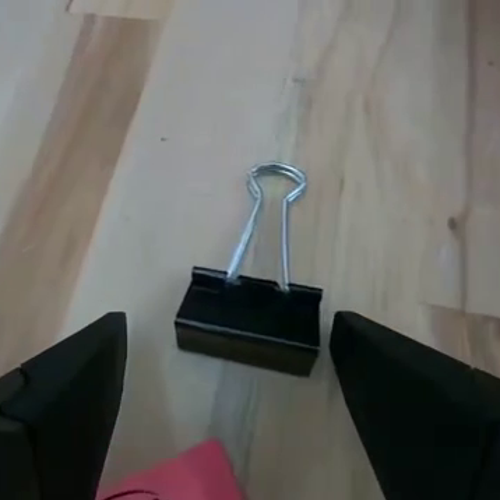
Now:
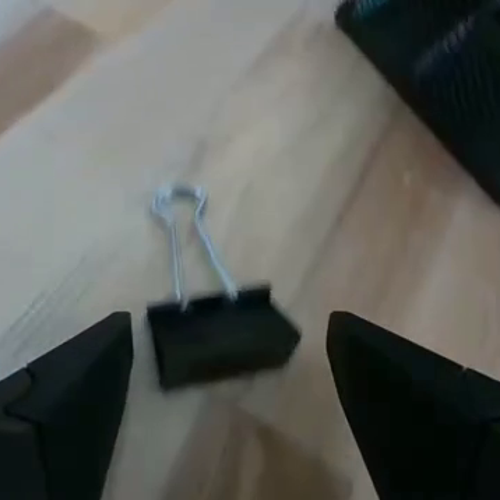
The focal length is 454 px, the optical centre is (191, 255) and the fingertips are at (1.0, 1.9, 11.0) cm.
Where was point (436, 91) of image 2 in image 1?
out of view
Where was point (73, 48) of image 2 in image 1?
[133, 45]
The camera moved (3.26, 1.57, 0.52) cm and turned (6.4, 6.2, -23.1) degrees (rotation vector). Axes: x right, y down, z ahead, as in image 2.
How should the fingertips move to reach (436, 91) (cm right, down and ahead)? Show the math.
Match in image 1: out of view, so can't triangulate
Estimated depth ≈ 15.9 cm
Right of the camera = (x - centre x) × depth / focal length = (436 - 191) × 15.9 / 454 = 8.6 cm
Down from the camera = (y - centre y) × depth / focal length = (91 - 255) × 15.9 / 454 = -5.7 cm
Offset = (right, down, depth) - fingertips = (8.6, -5.7, 15.9) - (1.0, 1.9, 11.0) = (7.6, -7.6, 4.9) cm
If I closed now, would that point be between the fingertips? no
